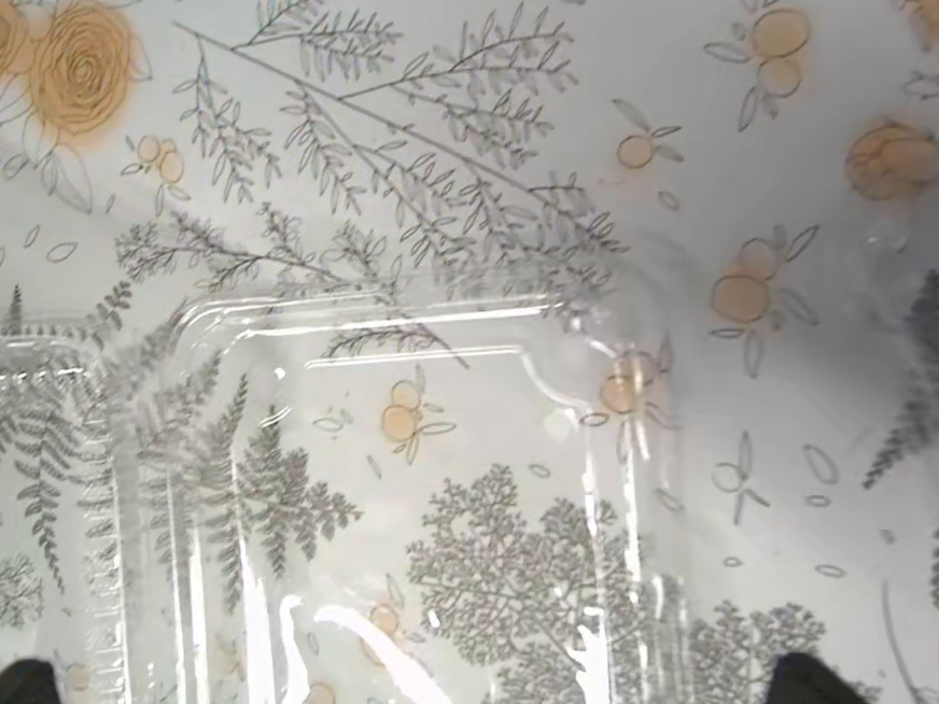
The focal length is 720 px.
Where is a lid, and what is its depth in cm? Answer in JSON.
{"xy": [404, 632], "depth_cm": 20.5}
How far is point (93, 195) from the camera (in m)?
0.241
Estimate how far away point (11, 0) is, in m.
0.252
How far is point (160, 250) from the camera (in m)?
0.232
